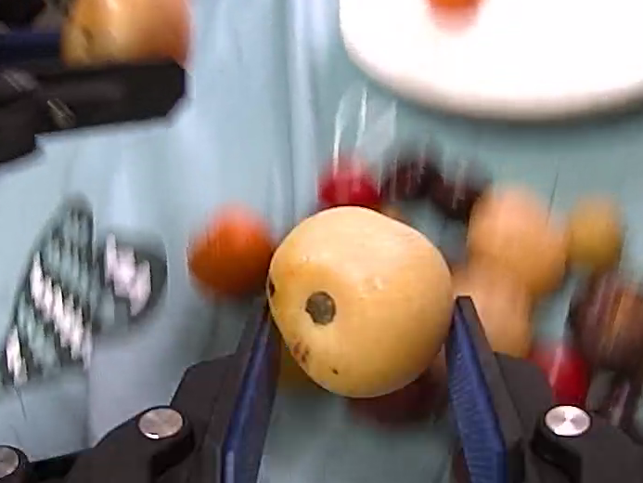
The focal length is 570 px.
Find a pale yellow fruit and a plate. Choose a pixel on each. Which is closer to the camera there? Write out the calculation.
Pale yellow fruit: pixel (361, 294), depth ~ 9.8 cm
Plate: pixel (577, 31), depth ~ 31.8 cm
Compare the depths: 9.8 < 31.8
Closer: pale yellow fruit
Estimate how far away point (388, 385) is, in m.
0.10
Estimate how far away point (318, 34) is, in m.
0.40
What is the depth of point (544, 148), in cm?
27.6
